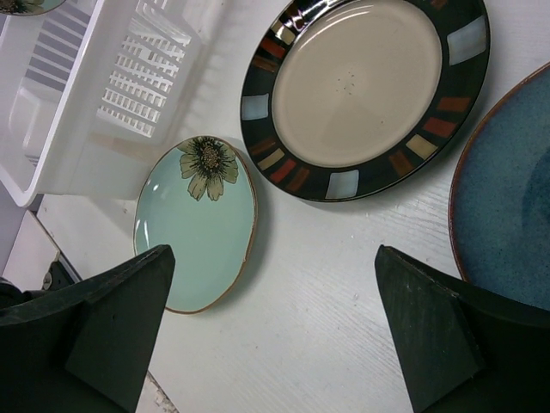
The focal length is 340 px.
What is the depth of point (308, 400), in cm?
28.1
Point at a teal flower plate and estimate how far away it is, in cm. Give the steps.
Position in the image: (198, 224)
Endpoints: (176, 312), (211, 137)
Span in pixels = √((211 - 176)² + (312 - 137)²) = 178 px
Real span ≈ 19.3 cm
Distance = focal length × real span / span in pixels = 340 × 19.3 / 178 = 36.9 cm
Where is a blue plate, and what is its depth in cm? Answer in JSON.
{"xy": [516, 198], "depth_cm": 21.5}
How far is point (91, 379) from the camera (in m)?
0.085
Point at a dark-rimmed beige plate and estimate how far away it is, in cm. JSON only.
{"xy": [364, 85], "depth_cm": 29.4}
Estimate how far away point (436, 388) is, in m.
0.092
